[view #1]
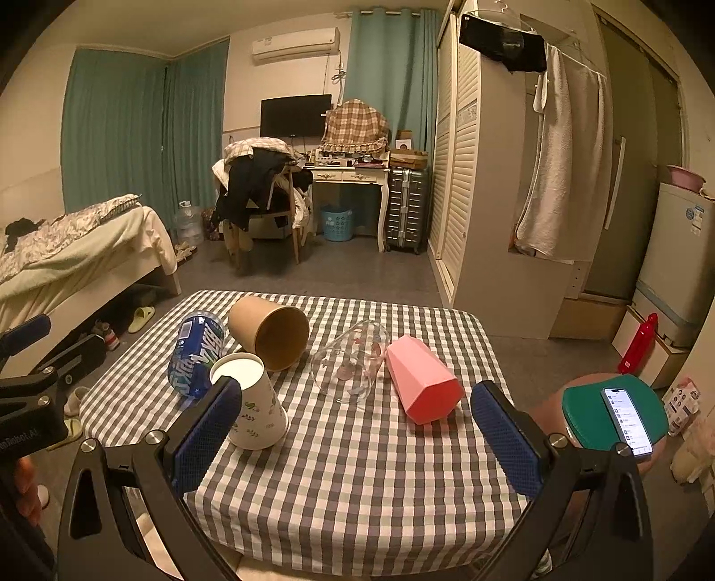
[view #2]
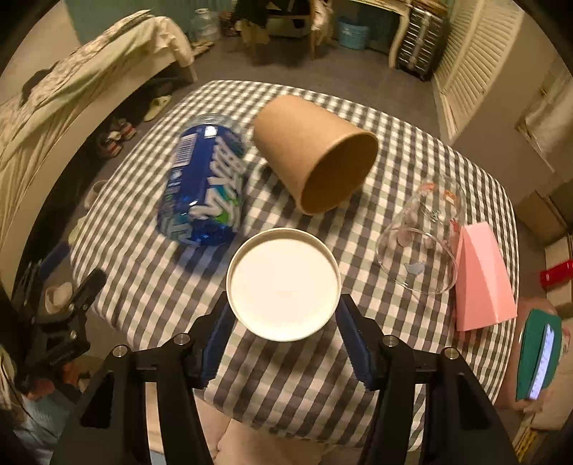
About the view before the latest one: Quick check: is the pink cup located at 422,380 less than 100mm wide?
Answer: Yes
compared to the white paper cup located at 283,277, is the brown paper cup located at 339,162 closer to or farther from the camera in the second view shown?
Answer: Farther
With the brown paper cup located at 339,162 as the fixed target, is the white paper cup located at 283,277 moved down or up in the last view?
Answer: Up
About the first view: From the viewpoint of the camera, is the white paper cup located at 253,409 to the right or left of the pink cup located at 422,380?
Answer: Left
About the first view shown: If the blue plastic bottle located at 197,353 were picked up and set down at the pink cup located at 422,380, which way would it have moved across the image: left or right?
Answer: Right
